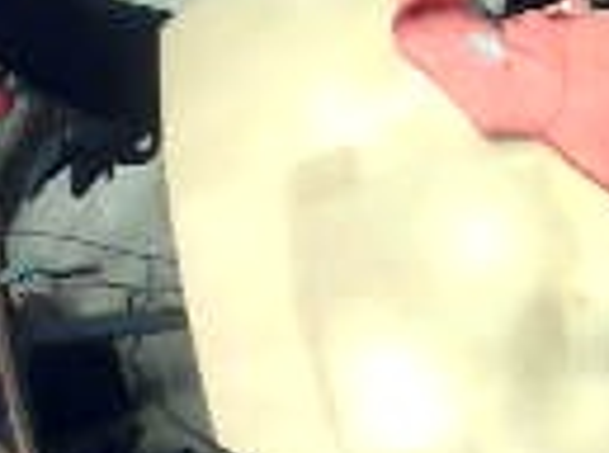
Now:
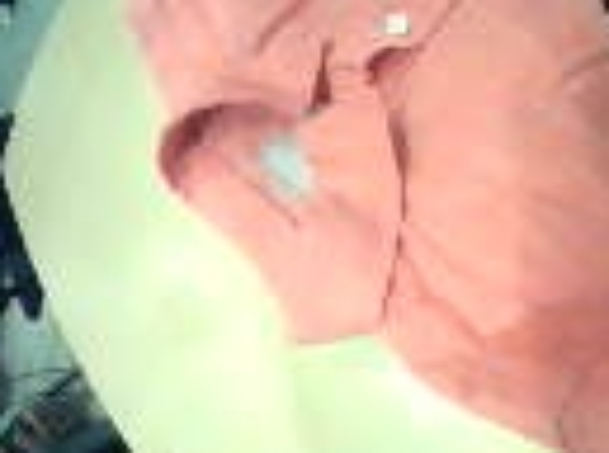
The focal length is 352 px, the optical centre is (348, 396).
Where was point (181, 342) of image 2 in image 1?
[327, 199]
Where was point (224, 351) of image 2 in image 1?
[368, 214]
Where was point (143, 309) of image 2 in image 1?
[301, 167]
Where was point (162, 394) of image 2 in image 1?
[277, 240]
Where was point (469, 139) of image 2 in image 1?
[599, 140]
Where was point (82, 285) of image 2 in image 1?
[236, 137]
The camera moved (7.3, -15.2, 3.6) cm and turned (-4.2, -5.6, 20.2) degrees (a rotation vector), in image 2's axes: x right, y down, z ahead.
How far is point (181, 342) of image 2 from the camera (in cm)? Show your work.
Same point in image 1: (327, 199)
Lens distortion: too large to triangulate
Estimated depth ≈ 26.0 cm
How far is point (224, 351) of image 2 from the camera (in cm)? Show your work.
Same point in image 1: (368, 214)
Lens distortion: too large to triangulate
Estimated depth ≈ 24.4 cm
